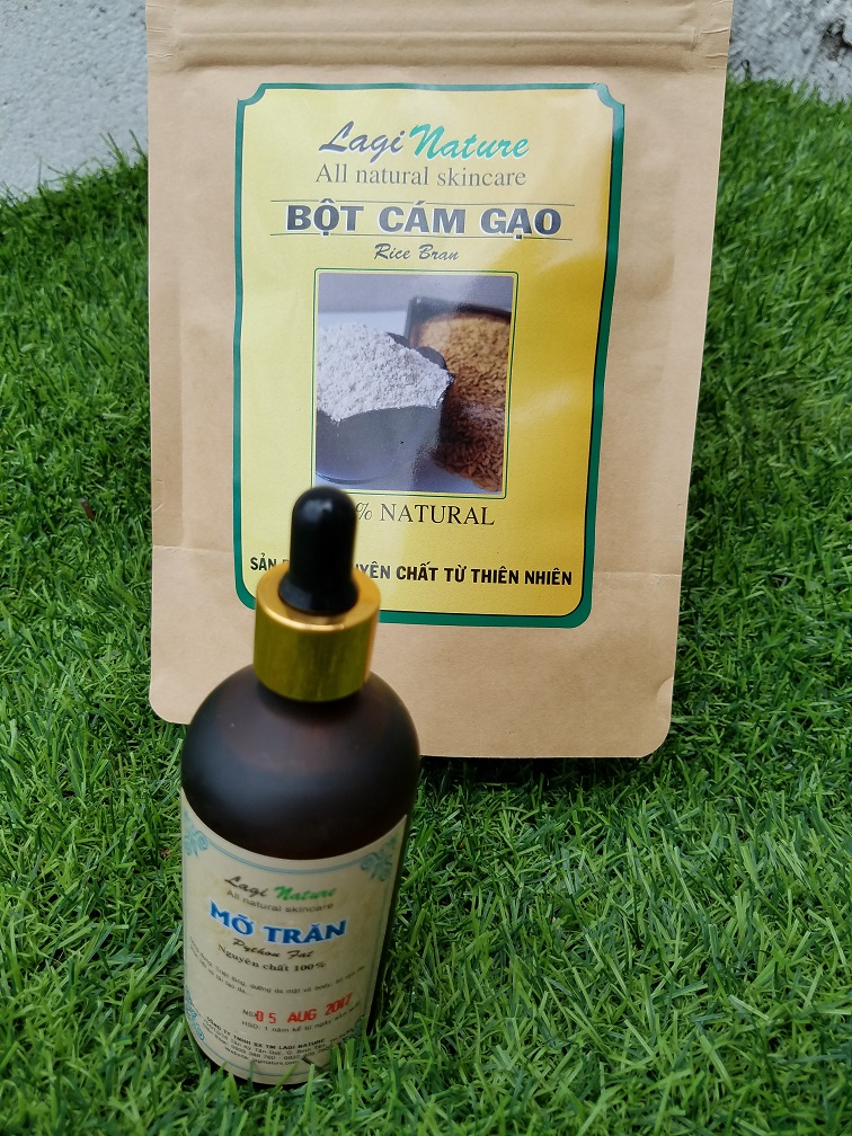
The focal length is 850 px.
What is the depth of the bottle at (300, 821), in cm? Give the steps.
Edges: (304, 493), (304, 1083)
Real size ≈ 11.3 cm
Apparent size = 1083 - 493 = 590 px
Depth = focal length × real size / apparent size = 850 × 11.3 / 590 = 16.3 cm
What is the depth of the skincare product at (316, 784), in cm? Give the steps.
Edges: (304, 492), (304, 1081)
Real size ≈ 11.3 cm
Apparent size = 1081 - 492 = 589 px
Depth = focal length × real size / apparent size = 850 × 11.3 / 589 = 16.3 cm
